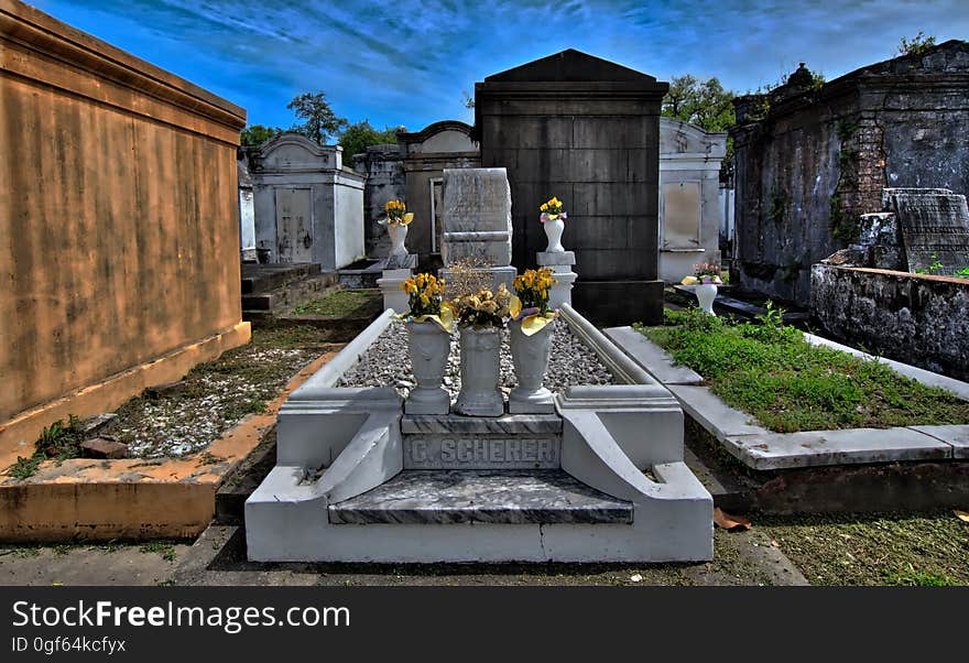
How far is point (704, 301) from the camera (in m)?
6.965
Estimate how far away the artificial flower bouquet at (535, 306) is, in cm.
359.8
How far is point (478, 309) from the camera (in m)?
3.457
